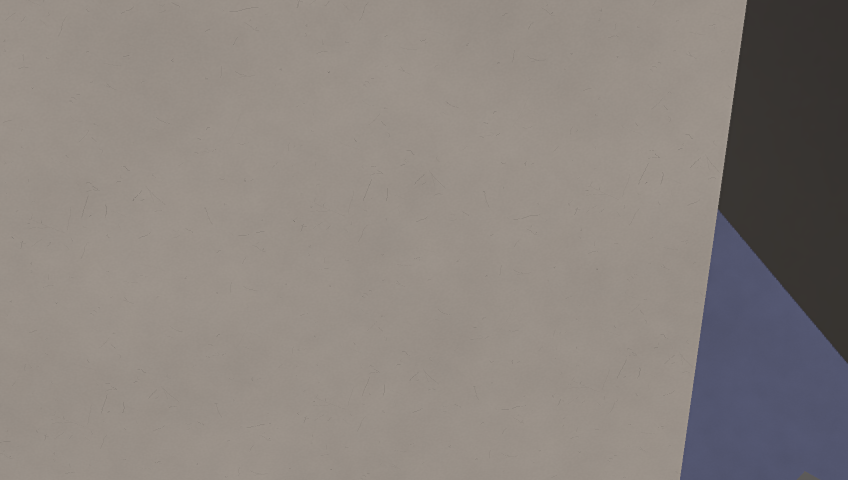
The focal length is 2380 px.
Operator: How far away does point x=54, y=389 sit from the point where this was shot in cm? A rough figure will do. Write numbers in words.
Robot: Seventy-one centimetres.
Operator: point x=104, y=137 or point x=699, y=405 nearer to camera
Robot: Point x=104, y=137.
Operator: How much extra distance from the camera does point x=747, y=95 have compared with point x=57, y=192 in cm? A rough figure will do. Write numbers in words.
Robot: One hundred thirty-nine centimetres.
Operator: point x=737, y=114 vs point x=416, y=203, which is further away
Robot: Point x=737, y=114.
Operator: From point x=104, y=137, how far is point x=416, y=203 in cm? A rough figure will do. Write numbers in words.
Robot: Nine centimetres.
